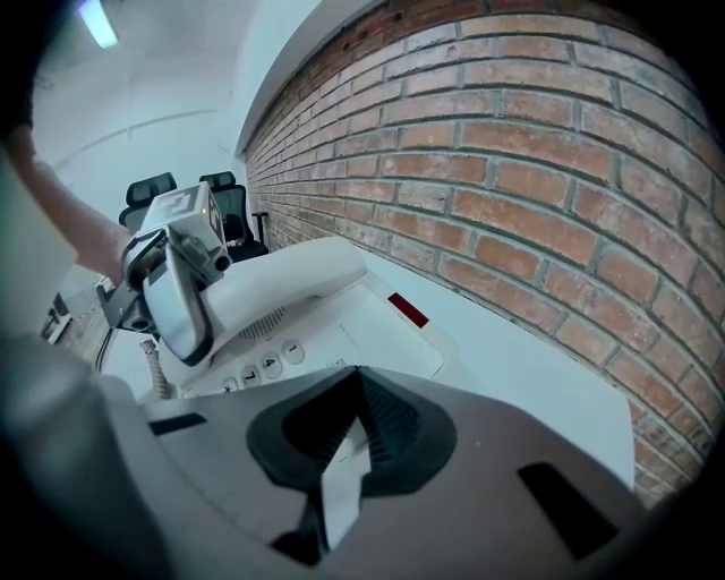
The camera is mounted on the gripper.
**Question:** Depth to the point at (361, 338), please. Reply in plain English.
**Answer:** 0.128 m from the camera.

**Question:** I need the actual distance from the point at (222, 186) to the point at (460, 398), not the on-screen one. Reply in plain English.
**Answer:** Estimated: 1.990 m.

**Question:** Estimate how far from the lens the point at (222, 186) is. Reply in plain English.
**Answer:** The camera is 1.202 m from the point at (222, 186).

